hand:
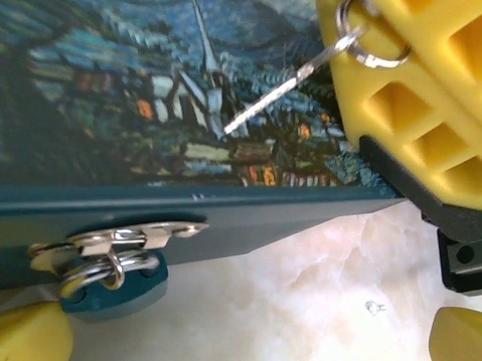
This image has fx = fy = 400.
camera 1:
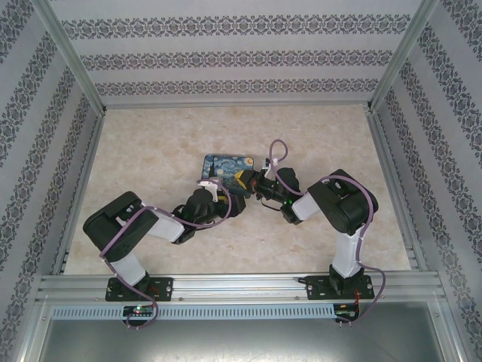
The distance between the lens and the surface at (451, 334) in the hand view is 8.5 cm.
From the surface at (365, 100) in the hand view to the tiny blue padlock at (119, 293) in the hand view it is 6.7 cm.
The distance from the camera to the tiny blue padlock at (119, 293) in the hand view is 8.7 cm.
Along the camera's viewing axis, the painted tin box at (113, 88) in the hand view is 6.1 cm out.
